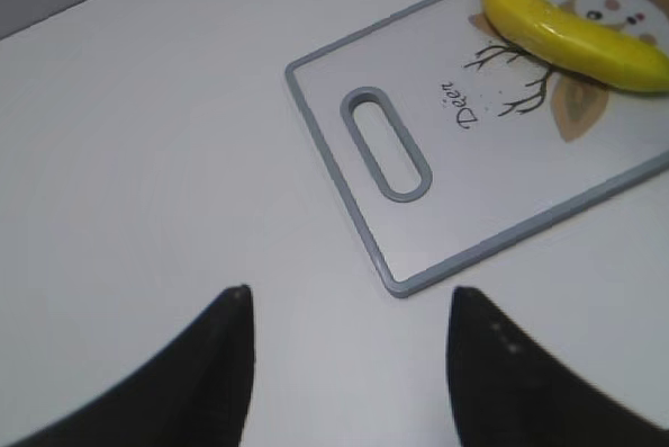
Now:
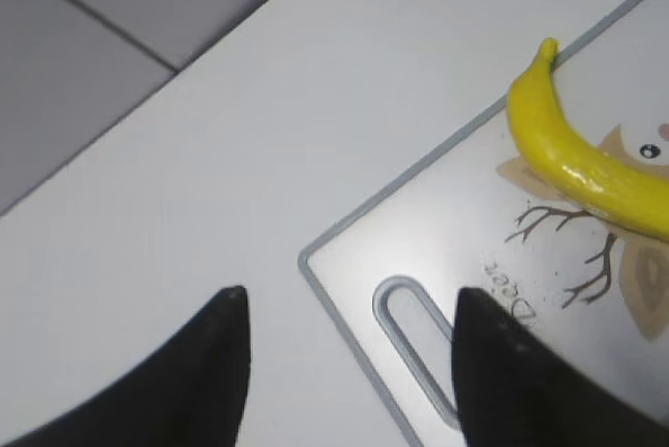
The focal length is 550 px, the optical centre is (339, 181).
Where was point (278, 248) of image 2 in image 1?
[269, 64]
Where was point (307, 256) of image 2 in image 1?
[293, 67]
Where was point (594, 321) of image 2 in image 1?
[524, 126]
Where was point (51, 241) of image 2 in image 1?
[69, 46]
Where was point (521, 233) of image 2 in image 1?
[478, 63]
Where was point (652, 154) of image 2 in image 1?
[596, 17]
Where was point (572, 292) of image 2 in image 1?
[511, 105]
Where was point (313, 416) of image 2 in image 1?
[267, 186]
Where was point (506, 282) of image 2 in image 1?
[457, 95]
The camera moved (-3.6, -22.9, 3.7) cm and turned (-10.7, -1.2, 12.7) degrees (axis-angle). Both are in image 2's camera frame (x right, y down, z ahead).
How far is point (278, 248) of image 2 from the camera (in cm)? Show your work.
Same point in image 1: (269, 64)
Lens distortion: small
Corrected for the turn = (269, 64) rotated by (10.7, 1.2, -12.7) degrees = (240, -29)
Parallax in y = -29 - 248 = -277 px
Pixels from centre = -29 - 181 = -210 px
Depth = (focal length * move down - pixels from centre * move ahead) / parallax = (550 * (-22.9) - (-210) * 3.7) / (-277) = (-12595 - (-777)) / (-277) = -11818 / (-277) = 42.7 cm
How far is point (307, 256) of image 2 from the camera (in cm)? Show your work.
Same point in image 1: (293, 67)
Lens distortion: small
Corrected for the turn = (293, 67) rotated by (10.7, 1.2, -12.7) degrees = (265, -32)
Parallax in y = -32 - 256 = -288 px
Pixels from centre = -32 - 181 = -213 px
Depth = (focal length * move down - pixels from centre * move ahead) / parallax = (550 * (-22.9) - (-213) * 3.7) / (-288) = (-12595 - (-788.1)) / (-288) = -11806.9 / (-288) = 41.0 cm
